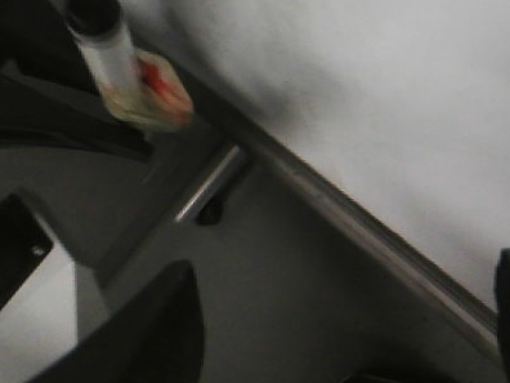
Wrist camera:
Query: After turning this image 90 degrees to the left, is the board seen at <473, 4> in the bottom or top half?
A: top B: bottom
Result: A
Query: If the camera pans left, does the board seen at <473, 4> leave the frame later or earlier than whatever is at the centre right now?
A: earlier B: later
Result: A
